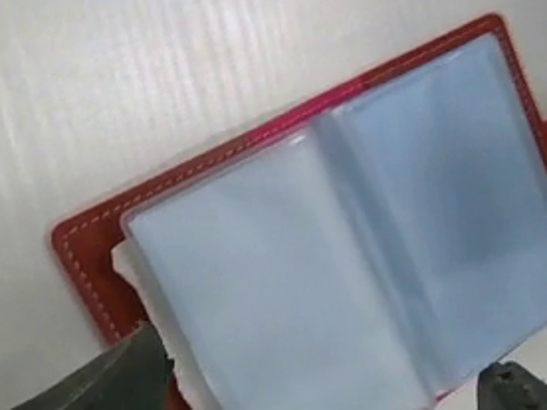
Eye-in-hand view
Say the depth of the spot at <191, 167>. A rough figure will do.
21 cm
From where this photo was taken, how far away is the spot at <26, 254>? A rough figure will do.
20 cm
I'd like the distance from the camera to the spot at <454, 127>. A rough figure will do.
24 cm
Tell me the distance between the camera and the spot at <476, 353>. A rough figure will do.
24 cm
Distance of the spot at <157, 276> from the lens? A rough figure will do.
21 cm
